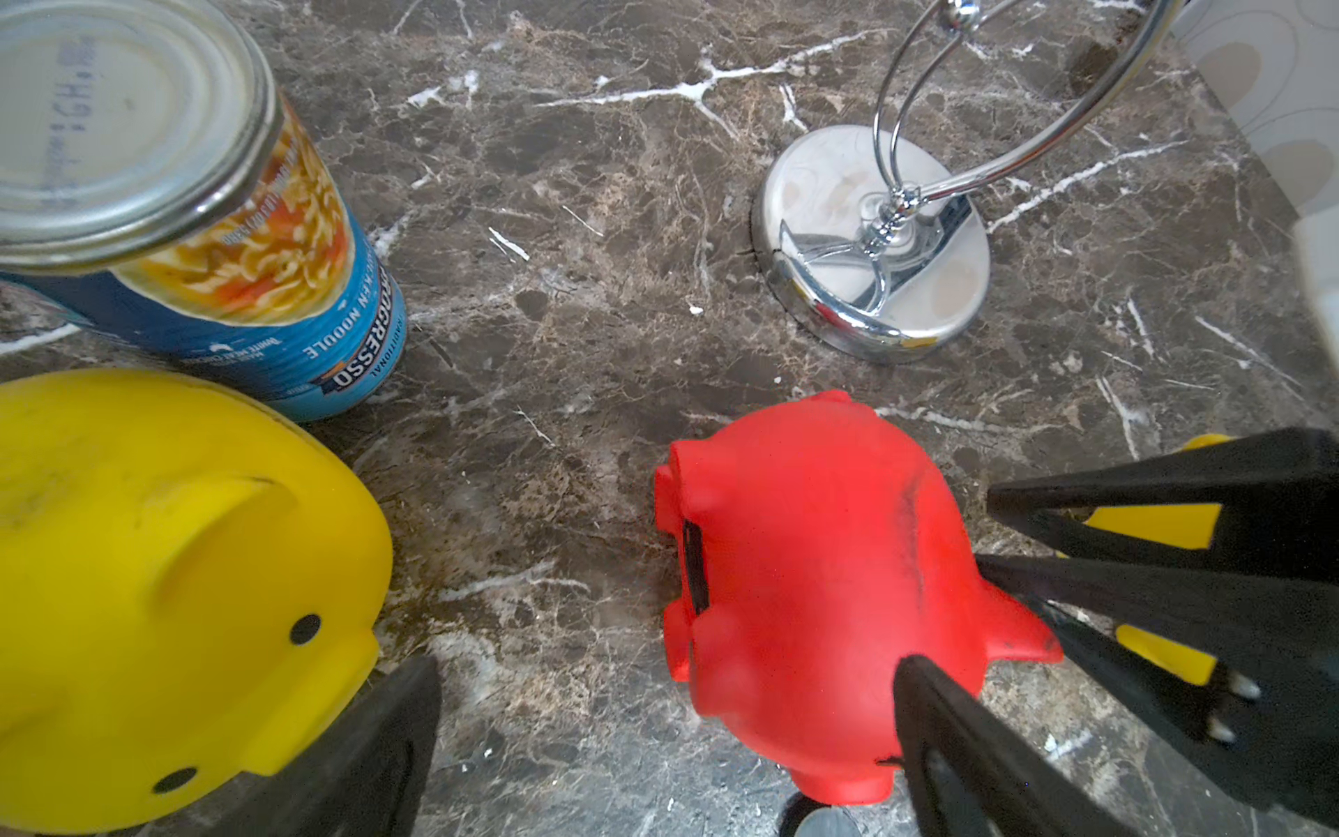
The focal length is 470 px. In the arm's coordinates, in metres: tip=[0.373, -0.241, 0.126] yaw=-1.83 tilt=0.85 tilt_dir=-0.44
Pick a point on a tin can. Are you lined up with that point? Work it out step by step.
Tin can: at (219, 219)
Spot straight below the gripper: (611, 644)
Offset right in the image ≈ -0.111 m
Offset up in the image ≈ 0.098 m
Image right, in the arm's axes = (cos(yaw), sin(yaw)) = (cos(-1.83), sin(-1.83)) = (-0.256, -0.967)
Image up, in the arm's axes = (-sin(yaw), cos(yaw)) = (0.967, -0.256)
Move = offset right × image right + offset up × image up = -0.111 × (-0.256, -0.967) + 0.098 × (0.967, -0.256) = (0.123, 0.082) m
New position = tip + move = (0.373, -0.241) + (0.123, 0.082) = (0.496, -0.159) m
Length of the move = √(0.123² + 0.082²) = 0.148 m
Lined up (within 0.02 m)? 0.148 ≥ 0.02, so no
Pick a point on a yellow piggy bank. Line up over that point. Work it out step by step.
Yellow piggy bank: at (158, 578)
Spot straight below the gripper: (611, 644)
Offset right in the image ≈ -0.102 m
Offset up in the image ≈ 0.018 m
Image right, in the arm's axes = (cos(yaw), sin(yaw)) = (cos(-1.83), sin(-1.83)) = (-0.256, -0.967)
Image up, in the arm's axes = (-sin(yaw), cos(yaw)) = (0.967, -0.256)
Move = offset right × image right + offset up × image up = -0.102 × (-0.256, -0.967) + 0.018 × (0.967, -0.256) = (0.044, 0.094) m
New position = tip + move = (0.373, -0.241) + (0.044, 0.094) = (0.417, -0.147) m
Length of the move = √(0.044² + 0.094²) = 0.104 m
Lined up before moving (within 0.02 m)? 0.104 ≥ 0.02, so no
